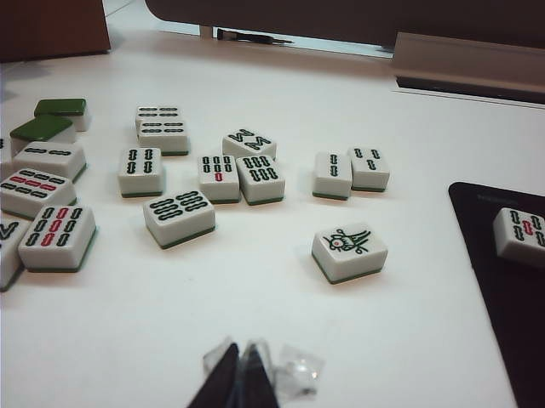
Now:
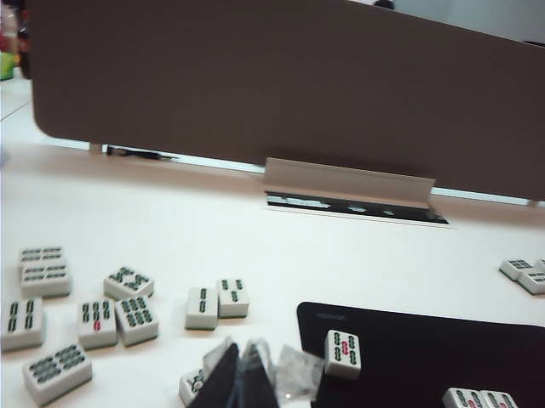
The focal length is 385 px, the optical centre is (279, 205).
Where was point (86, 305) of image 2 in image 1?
[206, 158]
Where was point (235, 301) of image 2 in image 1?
[373, 169]
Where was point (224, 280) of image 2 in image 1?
[357, 149]
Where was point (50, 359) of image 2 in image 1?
[171, 200]
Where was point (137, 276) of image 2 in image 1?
[258, 138]
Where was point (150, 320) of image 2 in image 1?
[275, 177]
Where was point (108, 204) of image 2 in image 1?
[222, 80]
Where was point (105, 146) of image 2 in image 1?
[215, 29]
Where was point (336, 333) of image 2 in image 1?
[513, 211]
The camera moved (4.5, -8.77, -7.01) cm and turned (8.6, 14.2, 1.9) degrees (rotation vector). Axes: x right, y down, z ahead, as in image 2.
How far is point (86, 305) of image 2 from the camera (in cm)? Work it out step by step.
In image 1: (206, 158)
Lens distortion: small
Corrected for the turn = (206, 158) rotated by (-8.6, -14.2, -1.9) degrees = (100, 219)
Parallax in y = 219 - 305 = -86 px
Pixels from centre = 219 - 205 = 14 px
Depth = (focal length * move down - pixels from centre * move ahead) / parallax = (385 * (-8.77) - 14 * (-7.01)) / (-86) = (-3376.45 - (-98.14)) / (-86) = -3278.31 / (-86) = 38.1 cm
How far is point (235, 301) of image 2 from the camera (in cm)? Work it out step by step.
In image 1: (373, 169)
Lens distortion: small
Corrected for the turn = (373, 169) rotated by (-8.6, -14.2, -1.9) degrees = (275, 226)
Parallax in y = 226 - 301 = -75 px
Pixels from centre = 226 - 205 = 21 px
Depth = (focal length * move down - pixels from centre * move ahead) / parallax = (385 * (-8.77) - 21 * (-7.01)) / (-75) = (-3376.45 - (-147.21)) / (-75) = -3229.24 / (-75) = 43.1 cm
